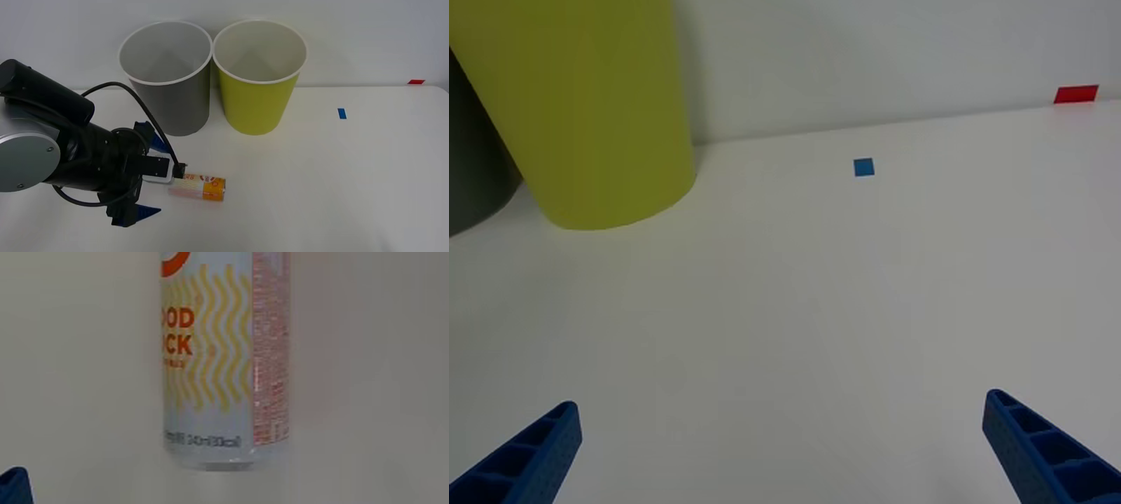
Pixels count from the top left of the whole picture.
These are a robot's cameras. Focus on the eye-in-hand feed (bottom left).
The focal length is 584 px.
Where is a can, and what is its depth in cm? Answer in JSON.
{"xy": [229, 298], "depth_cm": 21.8}
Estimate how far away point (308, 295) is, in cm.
26.1
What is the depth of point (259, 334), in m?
0.222
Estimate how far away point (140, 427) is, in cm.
28.4
